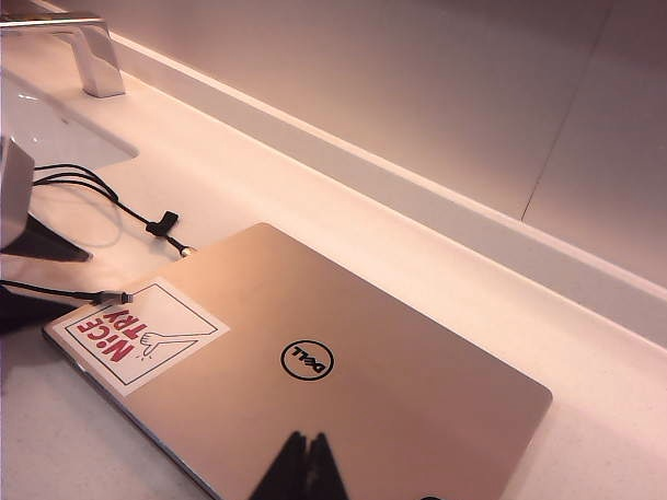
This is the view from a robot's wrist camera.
Which way is the white-and-red sticker, left or right of the gripper jaws? Left
Range to the white-and-red sticker? Roughly is fine. Write numbers in words. Three hundred sixty-eight millimetres
How far does the laptop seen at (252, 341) sit to either side of the jaws? Roughly is fine. Write numbers in words. Left by seventy-six millimetres
Along the approach direction, how far must the gripper still advance to reach the laptop? Roughly is fine. Write numbers in words. Two hundred thirty-one millimetres
